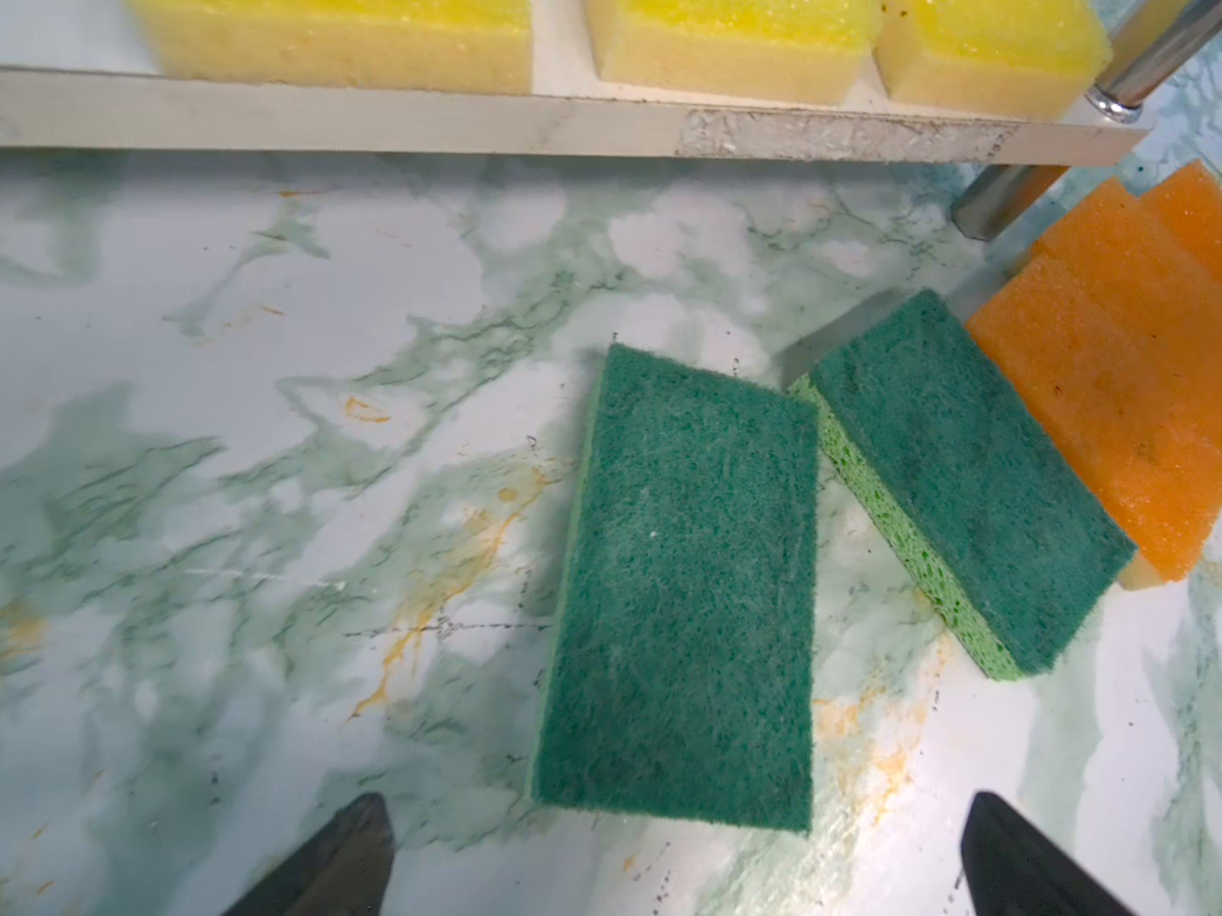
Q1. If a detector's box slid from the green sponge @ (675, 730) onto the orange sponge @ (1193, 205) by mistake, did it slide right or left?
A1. right

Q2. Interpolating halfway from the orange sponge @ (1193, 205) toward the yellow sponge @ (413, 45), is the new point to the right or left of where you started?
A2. left

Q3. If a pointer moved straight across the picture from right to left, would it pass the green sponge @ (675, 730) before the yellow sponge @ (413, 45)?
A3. yes

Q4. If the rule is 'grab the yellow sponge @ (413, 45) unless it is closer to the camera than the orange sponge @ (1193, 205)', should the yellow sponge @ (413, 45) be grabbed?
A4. no

